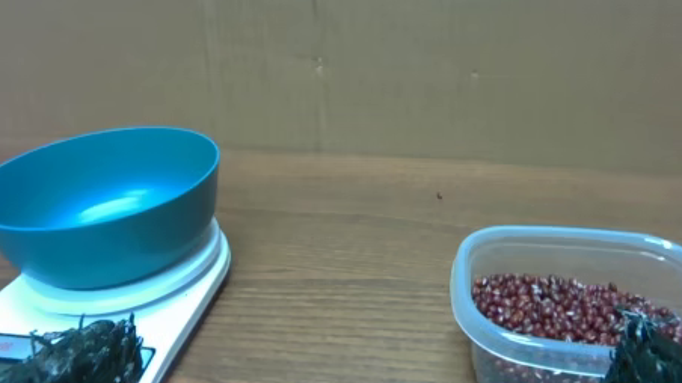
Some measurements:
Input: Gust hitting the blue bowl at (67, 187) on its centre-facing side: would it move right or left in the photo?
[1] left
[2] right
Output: 1
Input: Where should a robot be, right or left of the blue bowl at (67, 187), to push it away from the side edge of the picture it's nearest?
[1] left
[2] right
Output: 1
